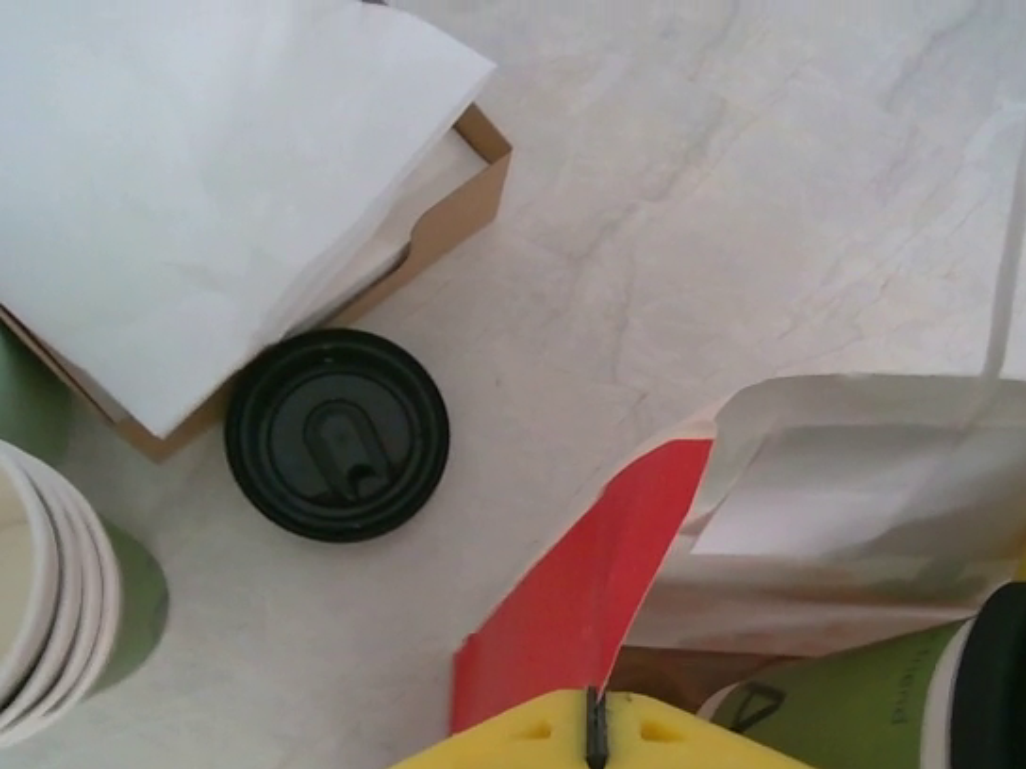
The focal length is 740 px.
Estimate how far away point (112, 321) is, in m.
0.281
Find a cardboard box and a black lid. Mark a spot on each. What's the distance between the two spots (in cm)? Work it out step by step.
Cardboard box: at (466, 208), depth ~ 35.2 cm
Black lid: at (336, 419), depth ~ 32.5 cm
Gap across the image ~ 11.5 cm
Depth gap = 35.2 - 32.5 = 2.7 cm
Distance = sqrt(gap across the image**2 + depth gap**2) = sqrt(11.5**2 + 2.7**2) = 11.8 cm
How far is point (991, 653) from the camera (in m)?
0.129
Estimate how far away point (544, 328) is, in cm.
38.4
